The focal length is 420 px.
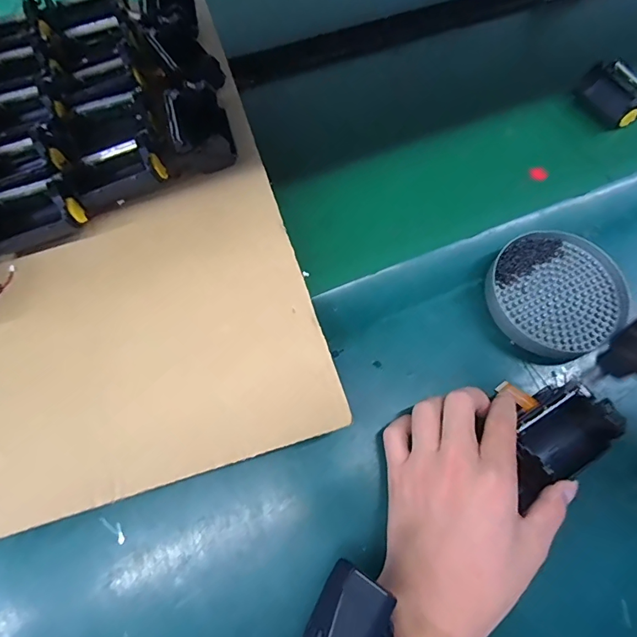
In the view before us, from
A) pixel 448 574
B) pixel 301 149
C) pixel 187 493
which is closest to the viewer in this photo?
pixel 448 574

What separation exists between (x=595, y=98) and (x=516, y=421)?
0.404 metres

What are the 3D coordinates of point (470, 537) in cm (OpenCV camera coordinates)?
(9.1, 13.0, 25.0)

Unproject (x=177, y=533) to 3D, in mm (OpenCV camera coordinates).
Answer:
(-102, 155, 302)

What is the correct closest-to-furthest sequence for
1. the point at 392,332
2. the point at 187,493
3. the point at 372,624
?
the point at 372,624 → the point at 187,493 → the point at 392,332

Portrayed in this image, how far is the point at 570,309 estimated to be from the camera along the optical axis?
0.362m

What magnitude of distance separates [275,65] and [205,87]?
0.172 metres

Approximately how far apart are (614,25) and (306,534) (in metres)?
0.763

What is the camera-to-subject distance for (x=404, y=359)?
357 mm

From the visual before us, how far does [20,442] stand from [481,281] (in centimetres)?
37.4

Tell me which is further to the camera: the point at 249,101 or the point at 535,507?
the point at 249,101

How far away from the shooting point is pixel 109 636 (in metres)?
0.277

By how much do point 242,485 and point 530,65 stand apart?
0.658 m

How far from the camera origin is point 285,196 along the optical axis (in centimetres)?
44.3

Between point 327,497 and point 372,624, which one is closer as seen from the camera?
point 372,624

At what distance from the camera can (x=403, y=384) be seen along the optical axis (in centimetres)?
34.8

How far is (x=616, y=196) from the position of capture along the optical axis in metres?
0.405

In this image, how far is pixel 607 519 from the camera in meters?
0.326

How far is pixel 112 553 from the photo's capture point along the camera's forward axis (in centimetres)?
29.6

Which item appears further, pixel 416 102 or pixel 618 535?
pixel 416 102

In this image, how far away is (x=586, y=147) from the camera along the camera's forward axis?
459 mm

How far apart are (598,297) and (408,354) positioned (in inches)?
6.88

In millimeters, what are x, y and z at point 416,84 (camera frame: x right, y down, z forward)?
(117, -278, 497)
